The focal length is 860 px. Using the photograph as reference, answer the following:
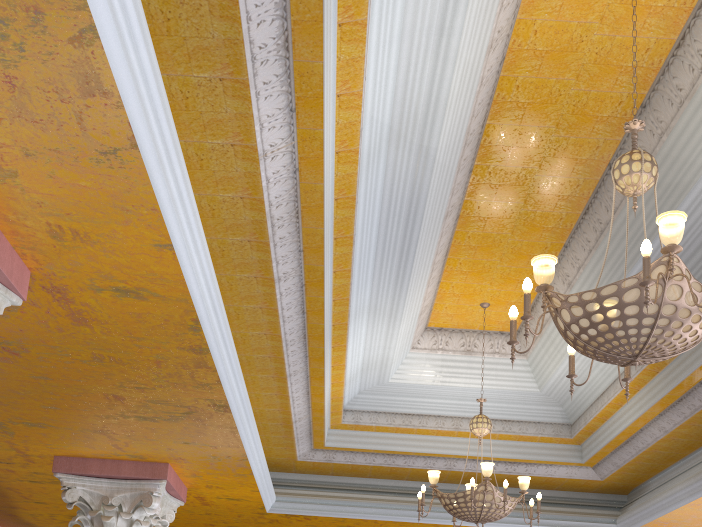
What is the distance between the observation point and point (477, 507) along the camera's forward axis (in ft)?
23.2

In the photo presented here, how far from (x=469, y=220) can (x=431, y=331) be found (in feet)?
6.75

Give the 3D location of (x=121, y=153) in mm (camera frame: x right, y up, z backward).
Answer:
(-834, 382, -3305)

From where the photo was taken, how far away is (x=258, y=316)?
19.3 feet

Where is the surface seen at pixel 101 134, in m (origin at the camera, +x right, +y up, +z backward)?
(-0.88, 0.43, -3.21)

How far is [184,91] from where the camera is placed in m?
3.90

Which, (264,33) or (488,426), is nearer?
(264,33)

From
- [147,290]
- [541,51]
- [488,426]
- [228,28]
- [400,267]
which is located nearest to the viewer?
[228,28]

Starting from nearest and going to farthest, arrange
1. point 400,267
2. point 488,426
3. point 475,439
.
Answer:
point 400,267
point 488,426
point 475,439

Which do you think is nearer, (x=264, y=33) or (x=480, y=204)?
(x=264, y=33)

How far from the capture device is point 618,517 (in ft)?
30.3

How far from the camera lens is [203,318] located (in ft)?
15.1

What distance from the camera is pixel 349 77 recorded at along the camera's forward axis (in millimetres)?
4249

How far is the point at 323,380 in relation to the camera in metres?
7.24

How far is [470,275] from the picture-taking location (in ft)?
25.3

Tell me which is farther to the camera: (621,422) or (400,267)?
(621,422)

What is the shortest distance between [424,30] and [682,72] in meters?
1.66

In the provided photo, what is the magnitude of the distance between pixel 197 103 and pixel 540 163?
118 inches

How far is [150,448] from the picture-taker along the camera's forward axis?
7065mm

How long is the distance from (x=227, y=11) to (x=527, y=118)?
2.81 m

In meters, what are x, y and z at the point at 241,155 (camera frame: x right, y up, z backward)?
(-0.51, 0.48, -4.28)

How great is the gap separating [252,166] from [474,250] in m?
3.35

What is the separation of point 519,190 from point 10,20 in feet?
14.4
